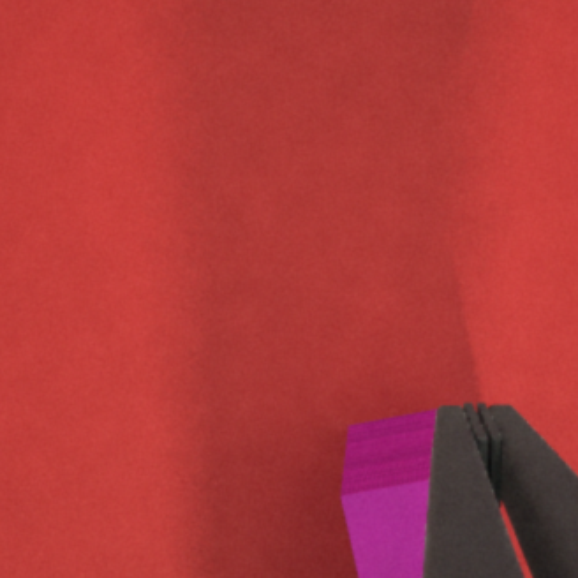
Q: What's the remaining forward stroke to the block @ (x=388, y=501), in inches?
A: around 1.3 in
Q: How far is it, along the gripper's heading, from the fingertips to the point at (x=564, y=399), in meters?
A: around 0.085 m
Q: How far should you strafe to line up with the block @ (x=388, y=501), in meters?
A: left: 0.018 m
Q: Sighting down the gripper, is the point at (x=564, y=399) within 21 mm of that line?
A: no
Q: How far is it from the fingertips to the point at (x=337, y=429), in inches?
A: around 3.9 in
